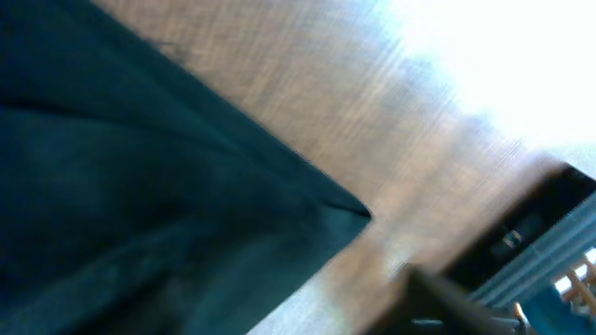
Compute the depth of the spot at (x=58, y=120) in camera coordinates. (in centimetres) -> 8.9 cm
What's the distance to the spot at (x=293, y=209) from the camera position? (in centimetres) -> 13.3 cm
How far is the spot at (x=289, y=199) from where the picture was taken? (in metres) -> 0.129 m
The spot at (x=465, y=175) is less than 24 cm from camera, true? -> yep
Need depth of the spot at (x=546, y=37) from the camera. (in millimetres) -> 114 mm
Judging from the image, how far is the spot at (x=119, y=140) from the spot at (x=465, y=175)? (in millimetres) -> 151 mm
